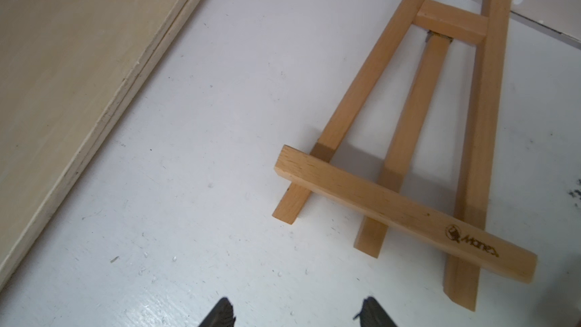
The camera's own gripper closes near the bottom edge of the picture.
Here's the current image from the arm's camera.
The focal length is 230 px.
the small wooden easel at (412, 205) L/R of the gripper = right
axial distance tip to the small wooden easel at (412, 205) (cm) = 7.5
